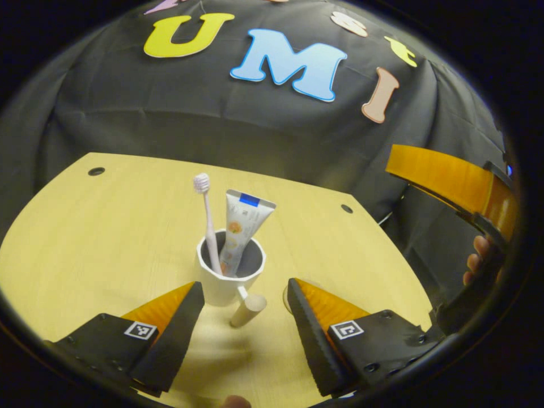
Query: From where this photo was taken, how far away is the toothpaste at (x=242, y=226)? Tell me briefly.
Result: 20.1 cm from the camera.
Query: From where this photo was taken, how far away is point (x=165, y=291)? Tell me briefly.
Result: 21.2 cm from the camera.
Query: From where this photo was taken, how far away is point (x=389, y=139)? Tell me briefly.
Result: 66.2 cm from the camera.
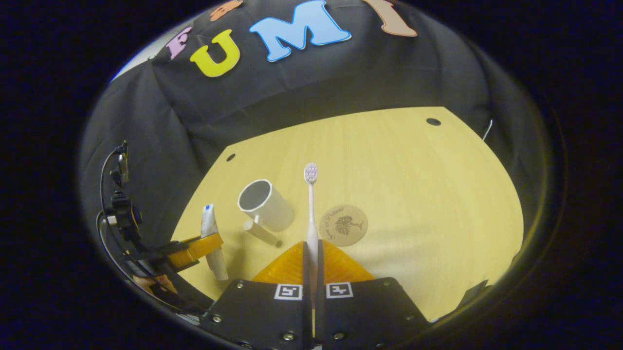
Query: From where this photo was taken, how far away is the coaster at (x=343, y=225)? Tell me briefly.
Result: 24.2 cm from the camera.
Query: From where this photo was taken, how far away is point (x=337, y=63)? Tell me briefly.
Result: 41.4 cm from the camera.
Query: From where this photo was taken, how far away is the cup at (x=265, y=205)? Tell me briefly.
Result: 22.0 cm from the camera.
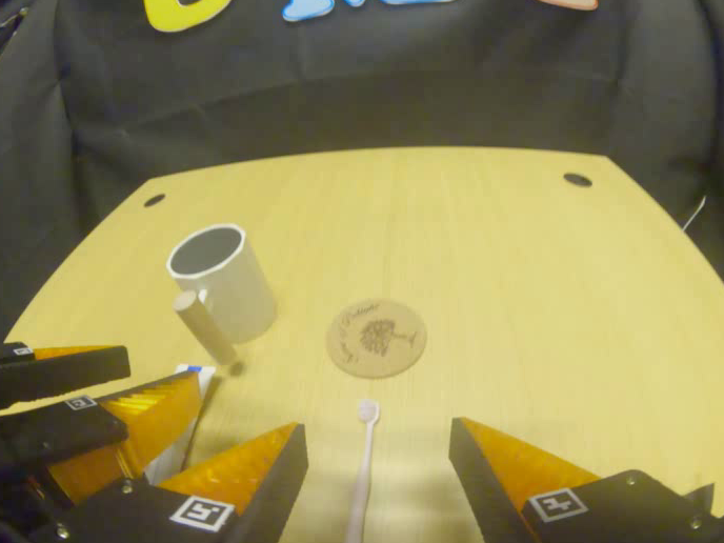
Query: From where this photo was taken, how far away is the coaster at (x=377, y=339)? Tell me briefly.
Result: 26.4 cm from the camera.
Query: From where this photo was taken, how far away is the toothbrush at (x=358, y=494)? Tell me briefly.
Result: 16.8 cm from the camera.
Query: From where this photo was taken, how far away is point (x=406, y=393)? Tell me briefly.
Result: 22.7 cm from the camera.
